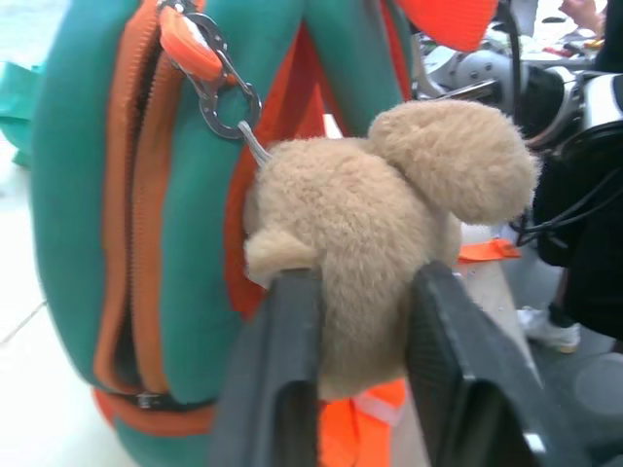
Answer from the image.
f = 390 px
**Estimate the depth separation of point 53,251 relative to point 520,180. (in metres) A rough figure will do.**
0.02 m behind.

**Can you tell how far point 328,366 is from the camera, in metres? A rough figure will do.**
Estimated at 0.08 m.

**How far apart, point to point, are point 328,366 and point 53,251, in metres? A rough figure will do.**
The distance is about 0.08 m.

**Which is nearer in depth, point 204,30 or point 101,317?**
Point 204,30 is in front.

